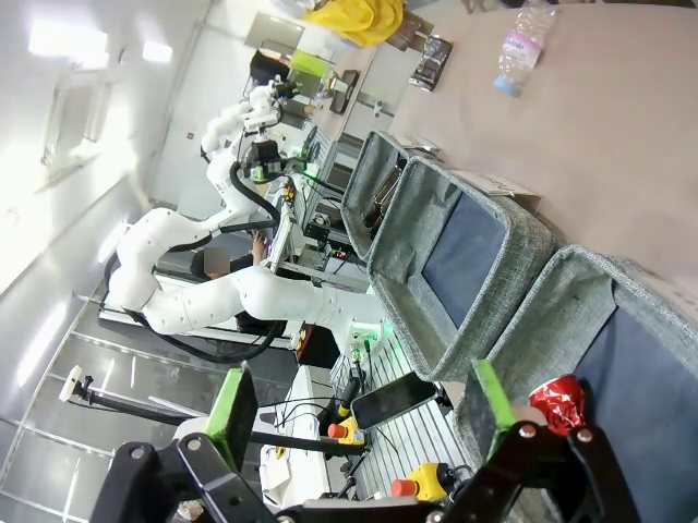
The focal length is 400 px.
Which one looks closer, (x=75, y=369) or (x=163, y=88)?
(x=75, y=369)

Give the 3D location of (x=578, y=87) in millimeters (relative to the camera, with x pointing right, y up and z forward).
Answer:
(298, 238, 417)

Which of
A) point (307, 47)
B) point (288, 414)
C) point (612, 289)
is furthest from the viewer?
point (307, 47)

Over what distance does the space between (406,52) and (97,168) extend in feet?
9.25

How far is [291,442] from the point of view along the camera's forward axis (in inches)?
28.36

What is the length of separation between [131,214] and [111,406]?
176.41 inches

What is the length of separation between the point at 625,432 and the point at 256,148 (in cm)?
89.6

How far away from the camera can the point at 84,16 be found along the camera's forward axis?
6.160ft

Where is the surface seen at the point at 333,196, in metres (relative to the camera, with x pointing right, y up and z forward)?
(-0.105, 0.450, 2.404)

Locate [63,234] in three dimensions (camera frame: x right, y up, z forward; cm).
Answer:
(-244.8, 29.8, 274.5)

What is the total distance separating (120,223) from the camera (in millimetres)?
3855

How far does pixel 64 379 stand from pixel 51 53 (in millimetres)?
2504

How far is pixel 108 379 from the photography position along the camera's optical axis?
2835 mm

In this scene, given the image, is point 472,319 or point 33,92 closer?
point 472,319

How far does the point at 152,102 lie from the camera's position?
380.0 centimetres

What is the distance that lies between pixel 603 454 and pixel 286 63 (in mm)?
5930

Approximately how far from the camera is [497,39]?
24.09 inches

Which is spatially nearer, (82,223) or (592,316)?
(592,316)

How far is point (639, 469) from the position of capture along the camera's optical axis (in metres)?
0.24

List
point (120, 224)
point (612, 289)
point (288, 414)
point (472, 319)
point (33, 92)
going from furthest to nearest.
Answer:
point (120, 224), point (33, 92), point (288, 414), point (472, 319), point (612, 289)

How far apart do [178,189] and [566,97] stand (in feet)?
18.63

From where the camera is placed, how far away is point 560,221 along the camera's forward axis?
0.42 metres

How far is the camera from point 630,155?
0.33 meters
